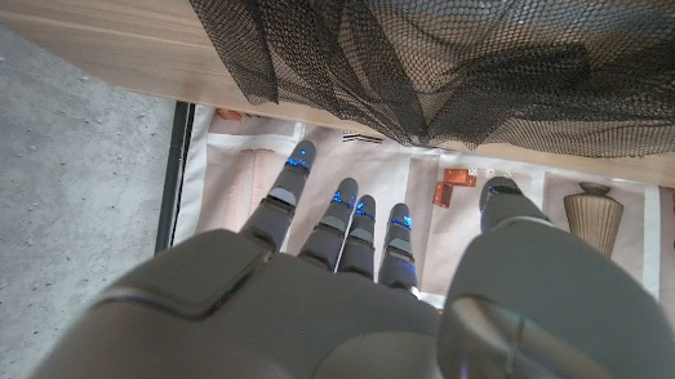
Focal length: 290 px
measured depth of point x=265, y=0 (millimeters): 221
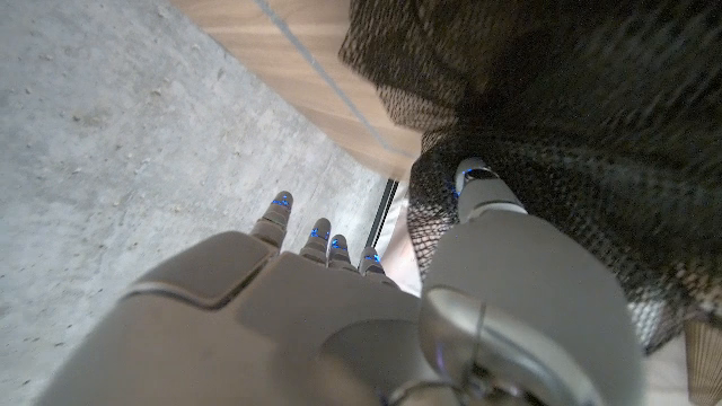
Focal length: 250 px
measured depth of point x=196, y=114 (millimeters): 428
